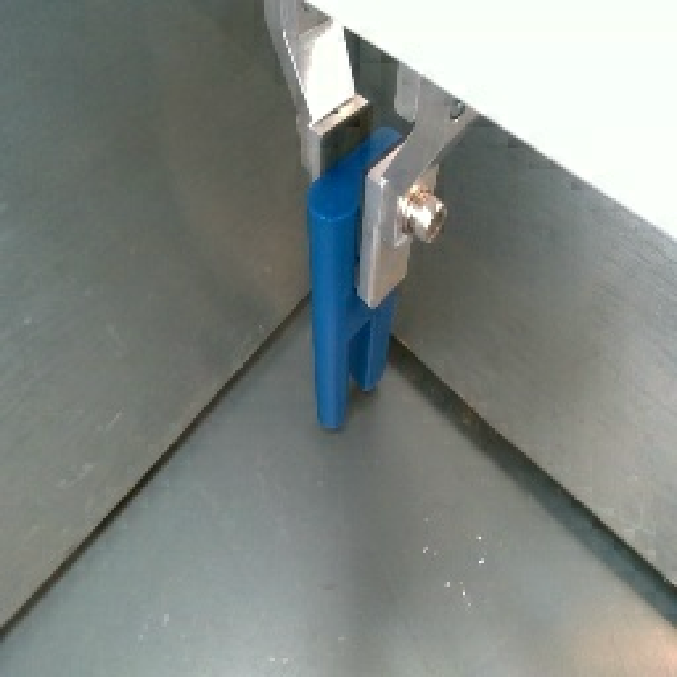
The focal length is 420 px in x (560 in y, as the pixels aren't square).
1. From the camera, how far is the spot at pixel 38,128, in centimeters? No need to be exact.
The depth is 16 cm.
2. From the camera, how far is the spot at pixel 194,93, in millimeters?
It's about 198 mm away.
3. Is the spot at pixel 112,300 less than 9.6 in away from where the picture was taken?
Yes.
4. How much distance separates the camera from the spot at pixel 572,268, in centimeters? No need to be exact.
Somewhere near 18 cm.
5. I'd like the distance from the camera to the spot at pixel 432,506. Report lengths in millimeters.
191 mm or so.
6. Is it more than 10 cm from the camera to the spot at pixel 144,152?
Yes.
